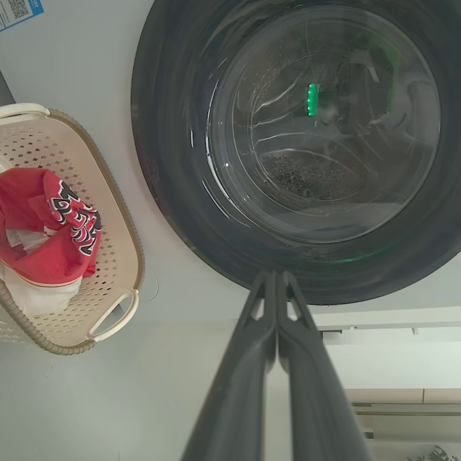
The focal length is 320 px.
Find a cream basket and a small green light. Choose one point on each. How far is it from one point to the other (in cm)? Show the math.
Cream basket: pixel (23, 132), depth ≈ 37.6 cm
Small green light: pixel (313, 87), depth ≈ 41.1 cm
Offset across the image ≈ 36.4 cm
Depth offset = 41.1 - 37.6 = 3.5 cm
Total distance = sqrt(offset across the image^2 + depth offset^2) = sqrt(36.4^2 + 3.5^2) = 36.6 cm
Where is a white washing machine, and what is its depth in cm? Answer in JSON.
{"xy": [356, 143], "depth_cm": 42.7}
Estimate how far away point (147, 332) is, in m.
0.717
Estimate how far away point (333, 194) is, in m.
0.452
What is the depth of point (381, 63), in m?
0.377
